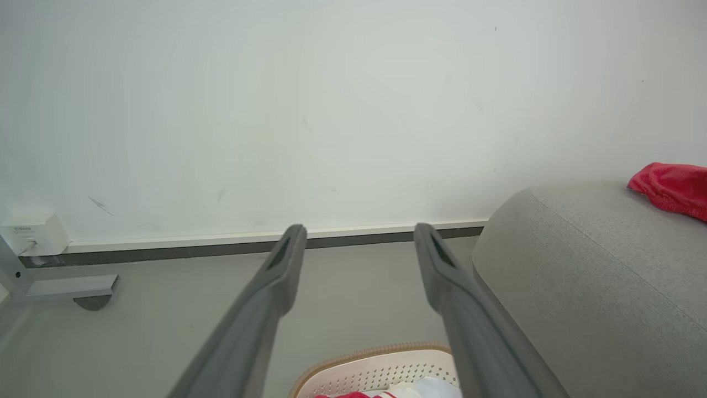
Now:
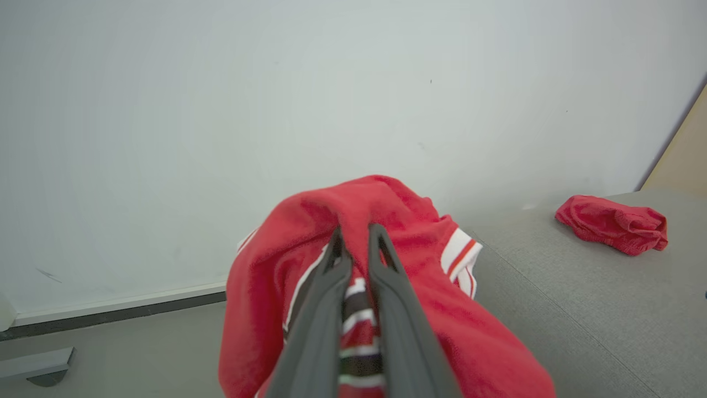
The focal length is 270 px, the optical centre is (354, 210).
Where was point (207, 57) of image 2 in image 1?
out of view
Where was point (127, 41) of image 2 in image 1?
out of view
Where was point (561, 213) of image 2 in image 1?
[636, 180]
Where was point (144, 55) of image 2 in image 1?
out of view
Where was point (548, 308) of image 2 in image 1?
[620, 274]
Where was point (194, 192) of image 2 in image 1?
[240, 133]
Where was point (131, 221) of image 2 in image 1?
[179, 158]
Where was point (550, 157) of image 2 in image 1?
[620, 134]
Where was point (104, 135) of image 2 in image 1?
[160, 64]
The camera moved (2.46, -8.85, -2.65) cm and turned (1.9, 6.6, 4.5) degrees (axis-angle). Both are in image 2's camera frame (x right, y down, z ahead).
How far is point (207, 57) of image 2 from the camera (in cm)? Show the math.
In image 1: out of view, so can't triangulate
Depth by eye ≈ 47.9 cm
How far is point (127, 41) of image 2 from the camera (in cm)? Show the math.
In image 1: out of view, so can't triangulate
Depth by eye ≈ 42.7 cm
